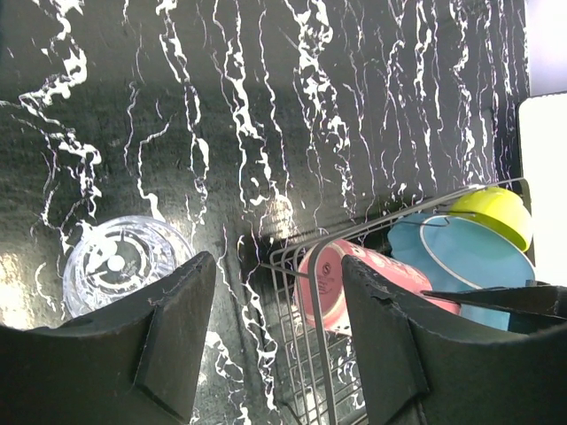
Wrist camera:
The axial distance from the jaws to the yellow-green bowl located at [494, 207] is 8.3in.
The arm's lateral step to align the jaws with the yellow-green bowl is 10.6in right.
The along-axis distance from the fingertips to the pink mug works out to 3.2in.
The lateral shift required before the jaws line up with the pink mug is 4.5in right.
